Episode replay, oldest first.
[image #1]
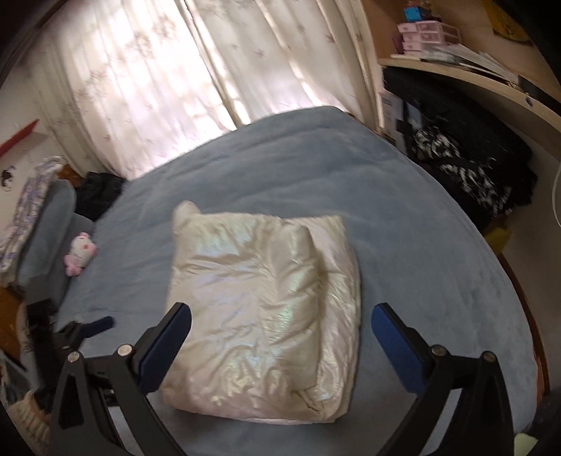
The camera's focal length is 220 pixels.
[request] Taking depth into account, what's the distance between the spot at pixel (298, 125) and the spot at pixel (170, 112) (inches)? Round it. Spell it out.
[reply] thirty-three inches
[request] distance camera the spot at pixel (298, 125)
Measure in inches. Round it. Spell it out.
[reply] thirty-three inches
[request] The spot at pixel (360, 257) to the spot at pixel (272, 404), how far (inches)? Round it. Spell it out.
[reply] ten inches
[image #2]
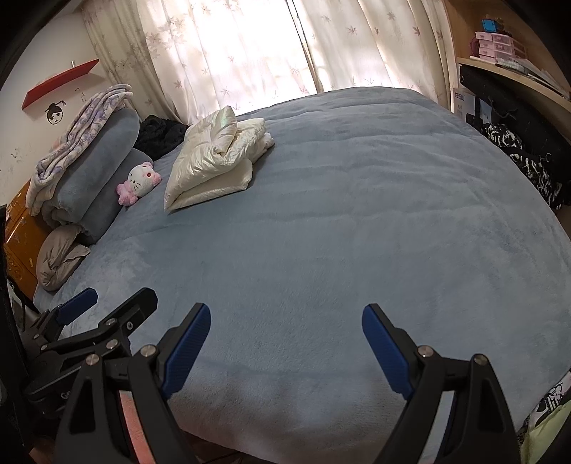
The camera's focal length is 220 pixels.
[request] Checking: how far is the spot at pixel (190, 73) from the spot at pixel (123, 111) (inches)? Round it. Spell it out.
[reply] twenty-six inches
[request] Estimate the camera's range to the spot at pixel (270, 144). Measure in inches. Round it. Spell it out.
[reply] twenty-four inches
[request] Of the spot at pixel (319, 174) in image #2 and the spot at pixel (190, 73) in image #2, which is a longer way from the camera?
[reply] the spot at pixel (190, 73) in image #2
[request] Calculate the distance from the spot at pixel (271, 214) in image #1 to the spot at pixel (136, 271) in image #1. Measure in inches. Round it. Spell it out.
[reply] seventeen inches
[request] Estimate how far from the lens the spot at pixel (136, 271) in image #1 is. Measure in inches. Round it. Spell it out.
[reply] twenty-one inches
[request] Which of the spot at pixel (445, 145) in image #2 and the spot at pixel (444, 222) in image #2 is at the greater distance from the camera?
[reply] the spot at pixel (445, 145) in image #2
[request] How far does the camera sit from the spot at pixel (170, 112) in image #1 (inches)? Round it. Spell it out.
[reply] forty inches
